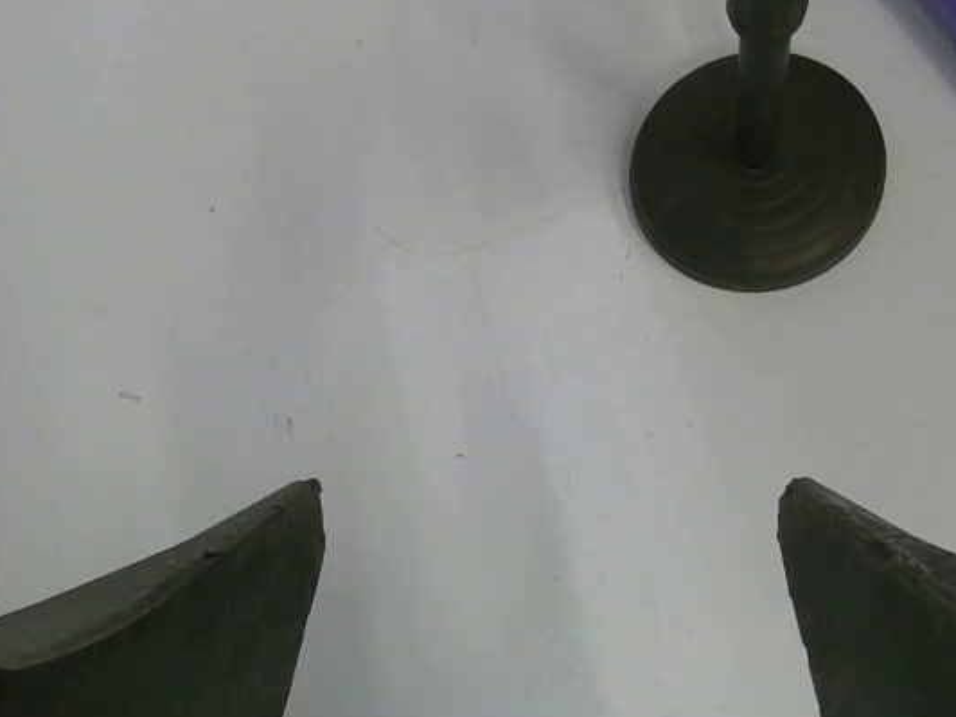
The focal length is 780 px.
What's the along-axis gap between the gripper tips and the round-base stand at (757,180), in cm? 19.9 centimeters
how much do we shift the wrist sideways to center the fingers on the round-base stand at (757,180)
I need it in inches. right: 3.4 inches
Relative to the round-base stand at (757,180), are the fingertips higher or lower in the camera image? lower
